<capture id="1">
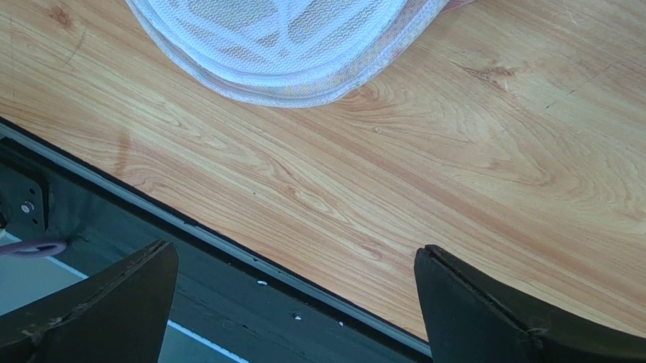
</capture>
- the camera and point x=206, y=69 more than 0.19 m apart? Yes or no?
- Yes
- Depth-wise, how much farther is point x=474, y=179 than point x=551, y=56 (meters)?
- 0.048 m
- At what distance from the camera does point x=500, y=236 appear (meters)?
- 0.288 m
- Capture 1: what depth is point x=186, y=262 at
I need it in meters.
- 0.394 m
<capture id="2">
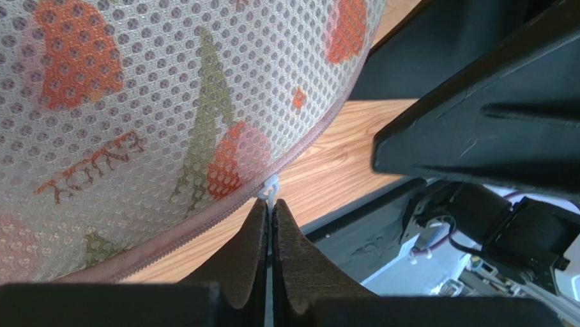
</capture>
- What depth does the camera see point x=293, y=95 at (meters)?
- 0.129 m
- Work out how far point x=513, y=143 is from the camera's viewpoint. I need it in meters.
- 0.129 m
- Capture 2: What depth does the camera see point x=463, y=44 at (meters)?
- 0.183 m
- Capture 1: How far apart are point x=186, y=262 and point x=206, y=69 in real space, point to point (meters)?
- 0.206 m
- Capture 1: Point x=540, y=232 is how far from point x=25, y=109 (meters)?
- 0.375 m
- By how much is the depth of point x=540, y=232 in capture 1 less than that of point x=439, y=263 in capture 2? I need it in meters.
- 0.441 m
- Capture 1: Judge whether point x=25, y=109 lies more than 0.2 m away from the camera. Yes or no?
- Yes
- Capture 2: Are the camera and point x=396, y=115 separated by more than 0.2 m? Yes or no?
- Yes
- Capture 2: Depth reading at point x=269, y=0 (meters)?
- 0.113 m
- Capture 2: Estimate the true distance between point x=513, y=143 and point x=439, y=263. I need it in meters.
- 0.644 m
